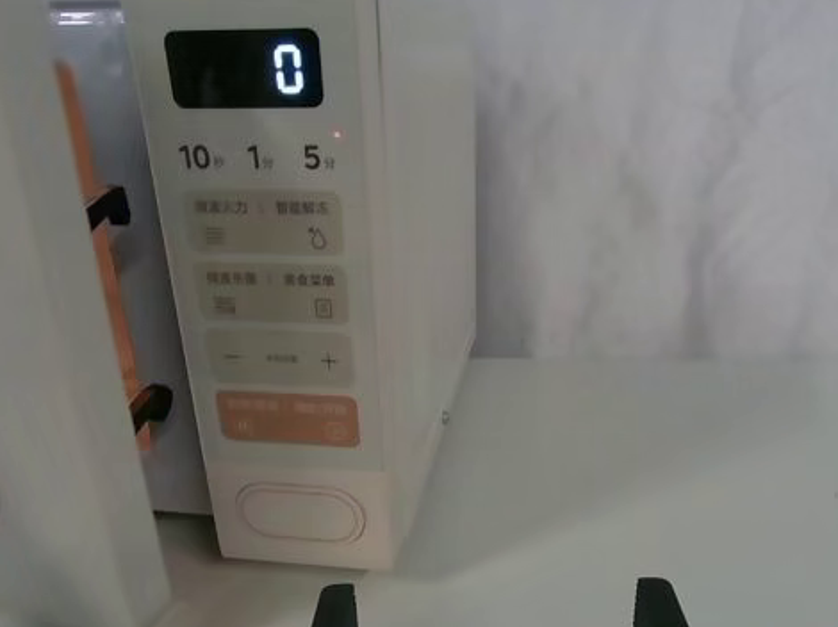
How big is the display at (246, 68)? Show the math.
True size: about 5.1 cm
Endpoints: (168, 68), (320, 68)
Size in the image = 320 - 168 = 152 px
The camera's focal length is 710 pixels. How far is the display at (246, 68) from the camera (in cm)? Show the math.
Distance = focal length * true size / size in the image = 710 * 5.1 / 152 = 23.8 cm
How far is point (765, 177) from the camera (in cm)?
56.1
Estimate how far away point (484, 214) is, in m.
0.591
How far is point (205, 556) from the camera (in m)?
0.334
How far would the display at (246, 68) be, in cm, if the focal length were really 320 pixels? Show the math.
Distance = focal length * true size / size in the image = 320 * 5.1 / 152 = 10.7 cm
